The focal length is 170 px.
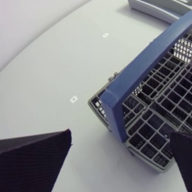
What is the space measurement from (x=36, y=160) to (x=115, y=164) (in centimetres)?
26.4

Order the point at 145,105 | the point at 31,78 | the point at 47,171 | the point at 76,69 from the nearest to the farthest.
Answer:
the point at 47,171, the point at 145,105, the point at 76,69, the point at 31,78

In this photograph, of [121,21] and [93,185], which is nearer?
[93,185]

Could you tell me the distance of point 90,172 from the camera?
1.016 feet

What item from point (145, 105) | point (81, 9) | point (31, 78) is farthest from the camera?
point (81, 9)

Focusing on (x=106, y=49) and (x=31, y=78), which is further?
(x=31, y=78)

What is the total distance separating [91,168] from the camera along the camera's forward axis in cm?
31.4

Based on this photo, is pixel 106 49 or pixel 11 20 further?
pixel 11 20

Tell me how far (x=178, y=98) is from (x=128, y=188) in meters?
0.19

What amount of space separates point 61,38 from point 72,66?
0.533 feet

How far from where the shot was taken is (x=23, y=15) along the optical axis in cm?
53.7

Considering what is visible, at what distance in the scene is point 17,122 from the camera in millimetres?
433

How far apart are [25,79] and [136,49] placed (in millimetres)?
364

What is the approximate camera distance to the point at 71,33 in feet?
1.84

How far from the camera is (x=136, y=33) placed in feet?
1.53

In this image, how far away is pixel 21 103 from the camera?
0.47 metres

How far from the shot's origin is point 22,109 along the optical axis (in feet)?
1.48

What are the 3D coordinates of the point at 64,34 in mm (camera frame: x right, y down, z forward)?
(-120, -222, 571)

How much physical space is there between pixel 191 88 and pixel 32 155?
0.711ft

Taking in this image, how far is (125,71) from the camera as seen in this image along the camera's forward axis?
14.1 centimetres

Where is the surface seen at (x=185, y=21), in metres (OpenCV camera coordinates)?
(0.093, -0.080, 0.144)

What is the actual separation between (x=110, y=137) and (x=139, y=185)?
0.11 meters

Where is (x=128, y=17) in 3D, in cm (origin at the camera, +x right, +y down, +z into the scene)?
(10.7, -27.4, 52.0)
